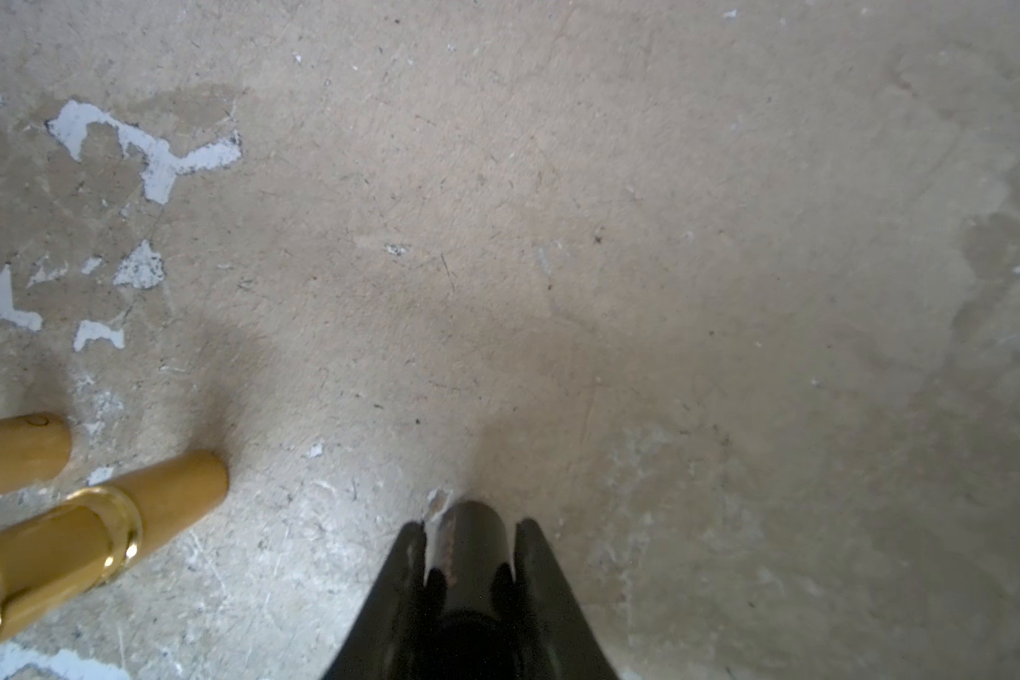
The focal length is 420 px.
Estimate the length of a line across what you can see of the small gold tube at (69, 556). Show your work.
Physical span: about 1.6 cm
Endpoints: (46, 512), (87, 589)
Span in the image = sqrt((87 - 46)^2 + (589 - 512)^2) = 87 px
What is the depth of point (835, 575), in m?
0.117
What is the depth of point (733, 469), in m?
0.119
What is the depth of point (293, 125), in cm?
13.0
